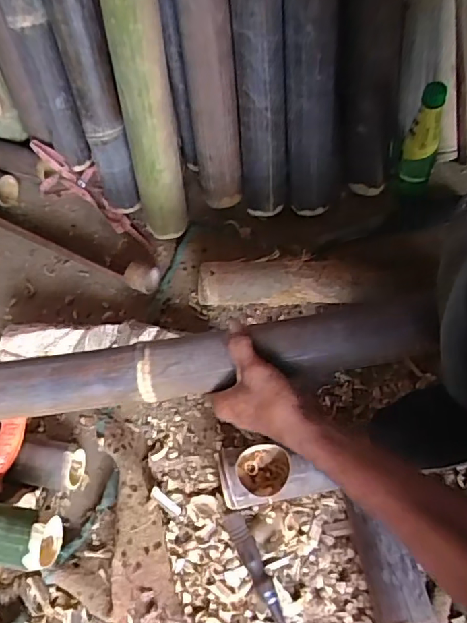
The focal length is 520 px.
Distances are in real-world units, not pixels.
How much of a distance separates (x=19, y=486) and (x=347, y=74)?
28.10 inches

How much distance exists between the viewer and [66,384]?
0.540 meters

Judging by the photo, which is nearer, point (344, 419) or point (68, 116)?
point (344, 419)

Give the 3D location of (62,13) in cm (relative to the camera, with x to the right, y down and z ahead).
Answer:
(-23.1, -40.3, 69.8)

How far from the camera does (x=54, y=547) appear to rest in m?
0.627

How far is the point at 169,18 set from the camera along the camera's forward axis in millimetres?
750

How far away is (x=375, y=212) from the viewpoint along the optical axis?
84.1 centimetres

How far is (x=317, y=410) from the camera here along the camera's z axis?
0.505 metres

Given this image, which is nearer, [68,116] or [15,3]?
[15,3]

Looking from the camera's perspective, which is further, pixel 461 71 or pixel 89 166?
pixel 89 166

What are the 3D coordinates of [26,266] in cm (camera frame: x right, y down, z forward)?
(-35.6, -7.7, 88.6)

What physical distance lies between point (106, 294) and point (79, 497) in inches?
12.40

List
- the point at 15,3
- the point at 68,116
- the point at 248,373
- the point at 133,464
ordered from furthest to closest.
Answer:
the point at 68,116 → the point at 15,3 → the point at 133,464 → the point at 248,373

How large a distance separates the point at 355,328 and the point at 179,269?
1.248 ft

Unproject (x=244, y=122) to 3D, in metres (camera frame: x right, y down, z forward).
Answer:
(0.016, -0.277, 0.760)

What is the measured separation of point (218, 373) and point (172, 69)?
508mm

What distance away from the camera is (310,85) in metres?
0.701

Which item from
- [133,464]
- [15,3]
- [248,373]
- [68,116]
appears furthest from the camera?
[68,116]

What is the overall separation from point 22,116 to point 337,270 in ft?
2.115

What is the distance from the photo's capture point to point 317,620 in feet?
2.000

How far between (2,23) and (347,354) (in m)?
0.721

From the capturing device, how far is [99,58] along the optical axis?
75.0 cm

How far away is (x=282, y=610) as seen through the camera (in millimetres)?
615
